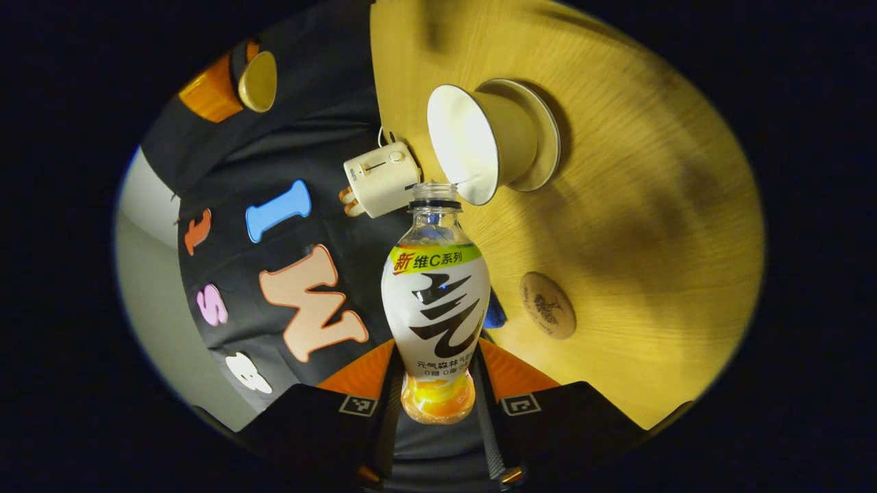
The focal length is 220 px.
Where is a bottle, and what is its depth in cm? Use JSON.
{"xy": [436, 278], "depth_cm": 9.3}
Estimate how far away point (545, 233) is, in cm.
18.9
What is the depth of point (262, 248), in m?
0.615
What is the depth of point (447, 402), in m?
0.111
